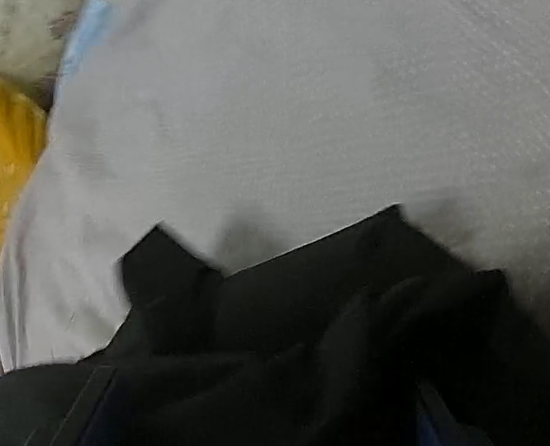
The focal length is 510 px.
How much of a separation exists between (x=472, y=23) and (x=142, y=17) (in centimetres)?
43.9

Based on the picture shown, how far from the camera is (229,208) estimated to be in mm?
410

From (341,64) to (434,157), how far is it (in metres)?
0.093

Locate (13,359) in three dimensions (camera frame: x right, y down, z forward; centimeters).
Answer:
(-65.5, 33.9, 112.1)

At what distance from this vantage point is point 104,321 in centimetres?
64.2

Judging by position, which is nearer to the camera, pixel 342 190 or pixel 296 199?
pixel 342 190

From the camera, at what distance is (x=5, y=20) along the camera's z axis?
36.50 inches

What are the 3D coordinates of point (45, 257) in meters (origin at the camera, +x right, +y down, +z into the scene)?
(-0.418, 0.060, 0.858)

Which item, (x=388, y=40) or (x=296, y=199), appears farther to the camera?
(x=296, y=199)

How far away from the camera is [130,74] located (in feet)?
1.914

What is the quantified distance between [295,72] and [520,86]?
0.567ft

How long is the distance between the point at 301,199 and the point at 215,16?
20.4cm

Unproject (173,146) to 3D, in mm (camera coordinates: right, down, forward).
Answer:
(-100, -77, 496)

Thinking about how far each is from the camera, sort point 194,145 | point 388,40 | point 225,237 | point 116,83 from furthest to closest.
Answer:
point 116,83, point 194,145, point 225,237, point 388,40

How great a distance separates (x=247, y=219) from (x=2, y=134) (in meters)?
0.858

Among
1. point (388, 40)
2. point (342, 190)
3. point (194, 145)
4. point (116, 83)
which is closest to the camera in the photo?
point (388, 40)

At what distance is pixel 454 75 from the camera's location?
0.226 meters

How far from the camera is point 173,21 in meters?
0.487

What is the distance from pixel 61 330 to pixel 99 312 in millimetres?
191

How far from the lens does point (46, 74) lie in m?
1.066

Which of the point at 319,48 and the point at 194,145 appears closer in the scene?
the point at 319,48

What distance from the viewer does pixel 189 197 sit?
1.547 ft

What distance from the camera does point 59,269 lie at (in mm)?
793
